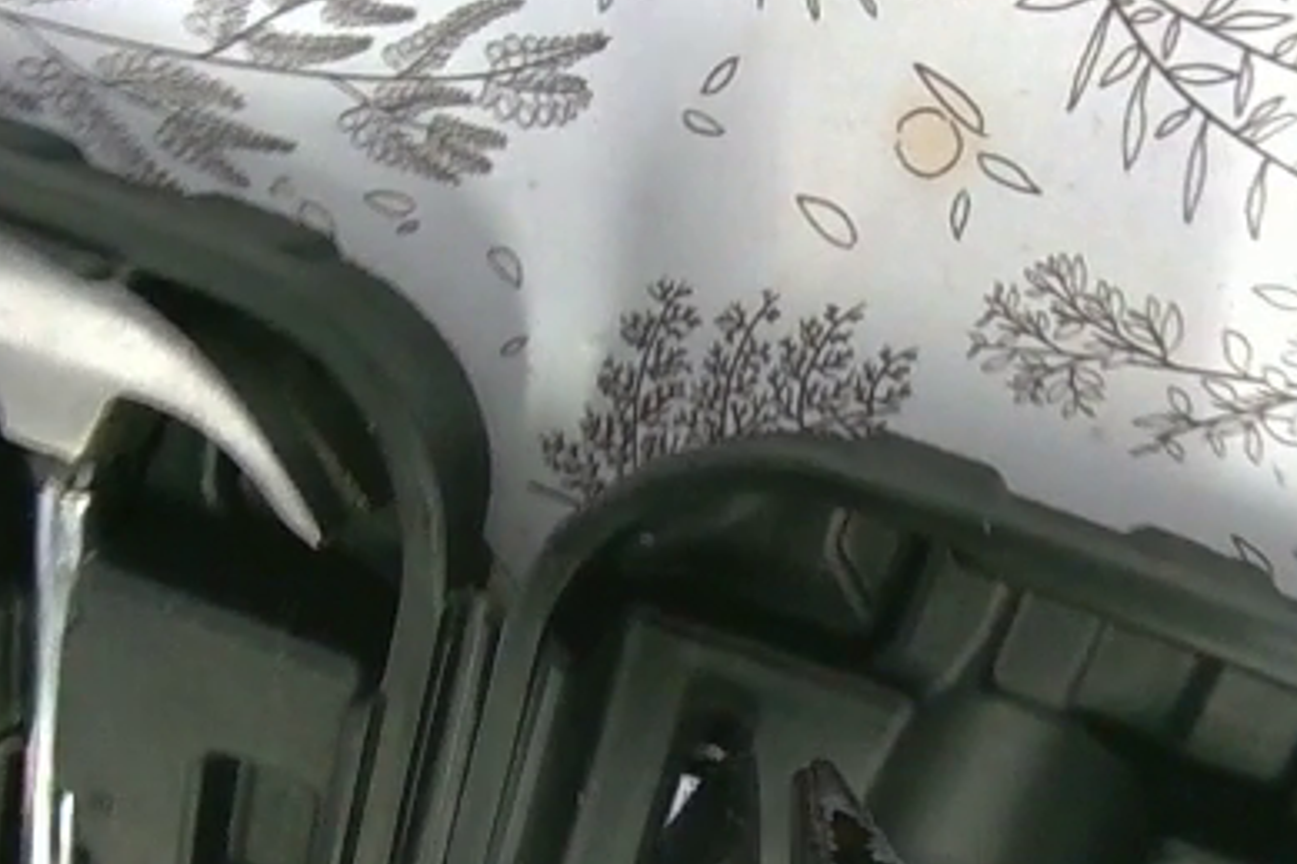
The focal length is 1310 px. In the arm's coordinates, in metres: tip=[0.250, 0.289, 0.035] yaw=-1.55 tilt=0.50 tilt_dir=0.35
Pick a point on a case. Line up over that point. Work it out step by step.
Case: at (355, 765)
Spot straight below the gripper: (790, 745)
Offset right in the image ≈ -0.052 m
Offset up in the image ≈ -0.002 m
Image right, in the arm's axes = (cos(yaw), sin(yaw)) = (cos(-1.55), sin(-1.55)) = (0.021, -1.000)
Image up, in the arm's axes = (-sin(yaw), cos(yaw)) = (1.000, 0.021)
Move = offset right × image right + offset up × image up = -0.052 × (0.021, -1.000) + (-0.002) × (1.000, 0.021) = (-0.003, 0.052) m
Target = tip + move = (0.250, 0.289) + (-0.003, 0.052) = (0.247, 0.341) m
Distance to move = √((-0.003)² + 0.052²) = 0.052 m
Already lined up (within 0.02 m)? 0.052 ≥ 0.02, so no
